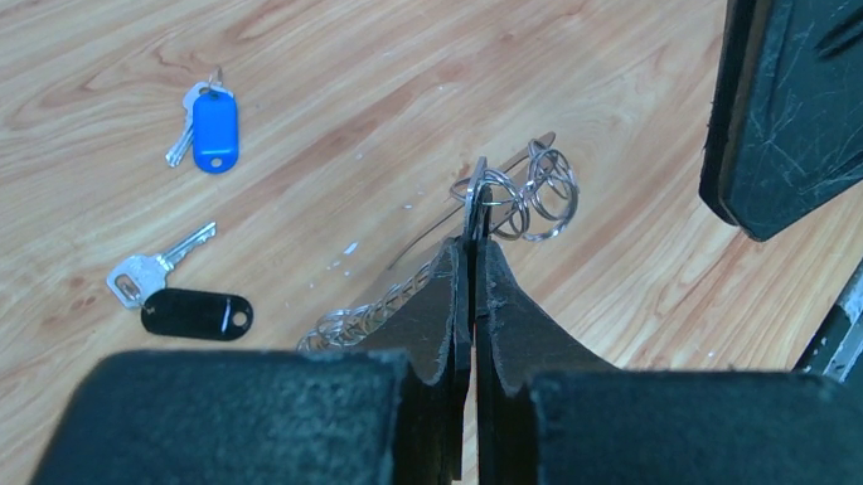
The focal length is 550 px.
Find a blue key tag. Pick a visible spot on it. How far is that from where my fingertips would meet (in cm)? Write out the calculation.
Where the fingertips would meet: at (472, 251), depth ≈ 14.9 cm
Blue key tag: at (217, 106), depth ≈ 29.6 cm
Forward = object depth − fingertip depth = 29.6 − 14.9 = 14.7 cm
Right of the fingertips ≈ -14.0 cm
Down from the fingertips ≈ -6.2 cm
Total distance = √(forward² + right² + down²) = √(14.7² + (-14.0)² + (-6.2)²) = 21.2 cm
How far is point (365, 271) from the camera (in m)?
0.279
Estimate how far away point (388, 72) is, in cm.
33.3
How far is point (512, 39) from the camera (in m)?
0.364
